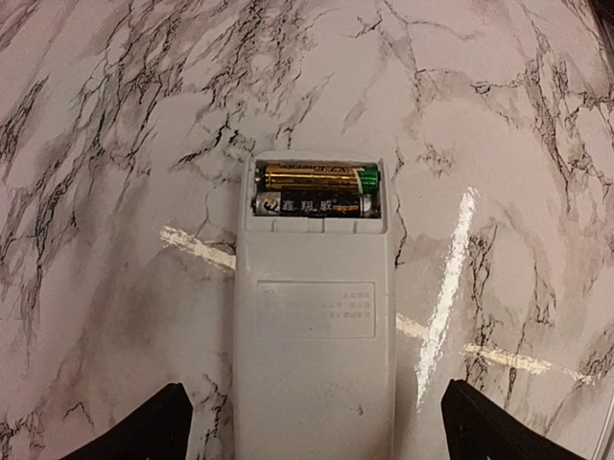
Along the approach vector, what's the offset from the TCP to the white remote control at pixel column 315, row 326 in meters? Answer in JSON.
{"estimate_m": 0.017}

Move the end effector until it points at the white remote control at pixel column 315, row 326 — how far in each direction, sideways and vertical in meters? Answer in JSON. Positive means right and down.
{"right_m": 0.000, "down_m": -0.019}

